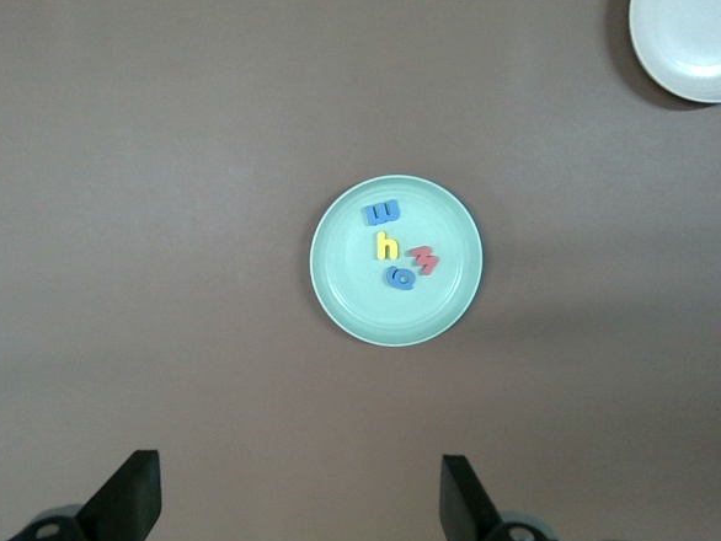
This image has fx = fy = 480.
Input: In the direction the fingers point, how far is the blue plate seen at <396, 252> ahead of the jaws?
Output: About 411 mm.
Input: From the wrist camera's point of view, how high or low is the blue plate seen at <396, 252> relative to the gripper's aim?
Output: 80 mm up.
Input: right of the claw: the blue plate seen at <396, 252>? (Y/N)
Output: Y.
